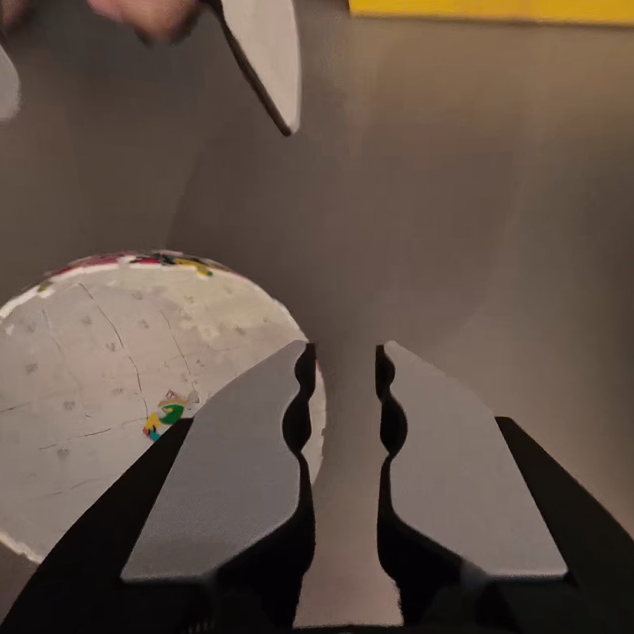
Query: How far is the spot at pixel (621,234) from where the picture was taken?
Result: 25.7 cm.
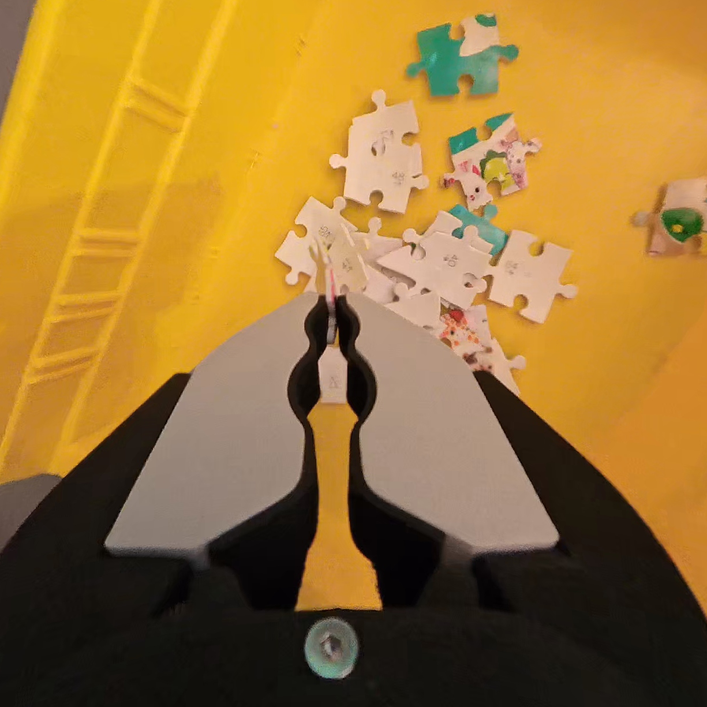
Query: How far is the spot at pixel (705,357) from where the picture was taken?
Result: 16.4 cm.
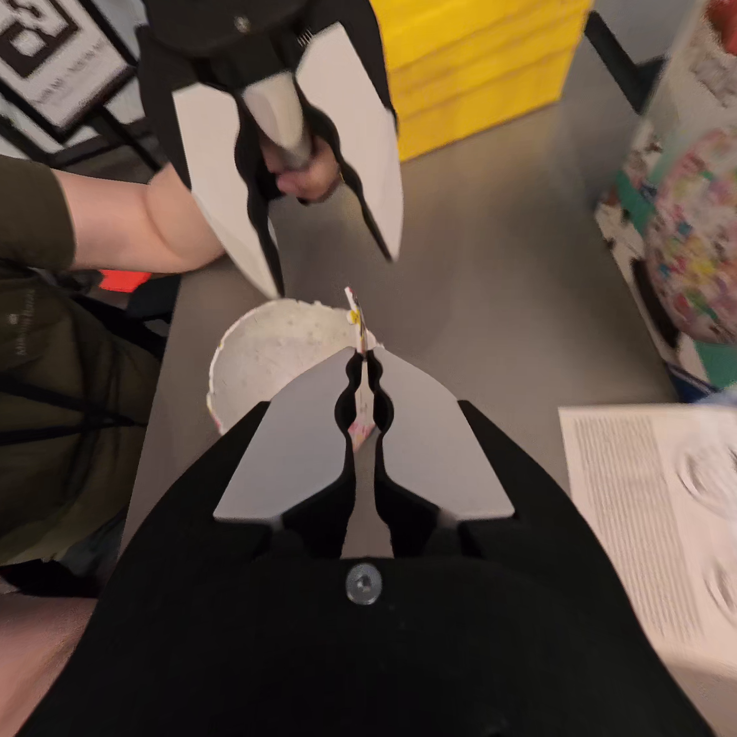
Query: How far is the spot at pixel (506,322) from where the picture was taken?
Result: 28.1 cm.
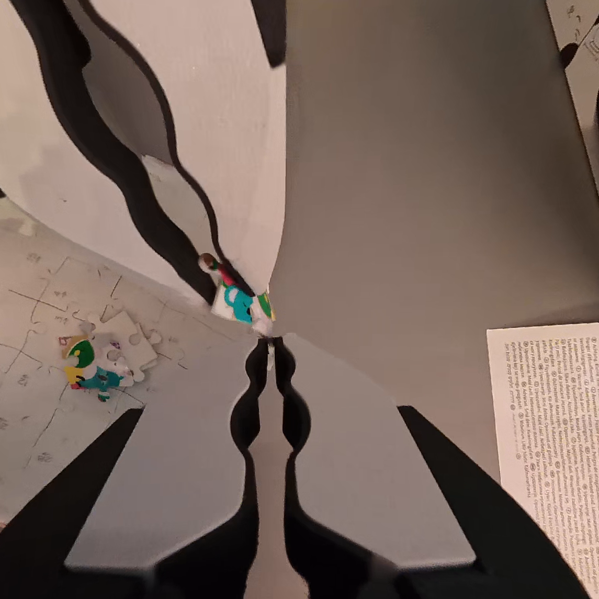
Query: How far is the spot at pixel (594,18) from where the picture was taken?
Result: 24.9 cm.
